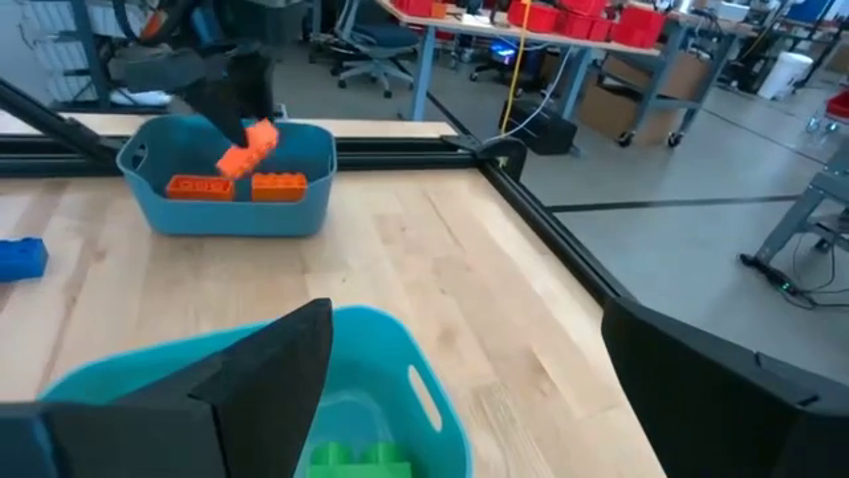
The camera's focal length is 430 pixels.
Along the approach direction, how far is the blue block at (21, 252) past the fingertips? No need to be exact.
The blue block at (21, 252) is 24 centimeters ahead.
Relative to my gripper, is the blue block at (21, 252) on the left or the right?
I'm going with left.
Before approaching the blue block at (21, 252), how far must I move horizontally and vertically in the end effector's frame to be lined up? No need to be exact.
It's 35 centimeters to the left and 8 centimeters down in the gripper's frame.
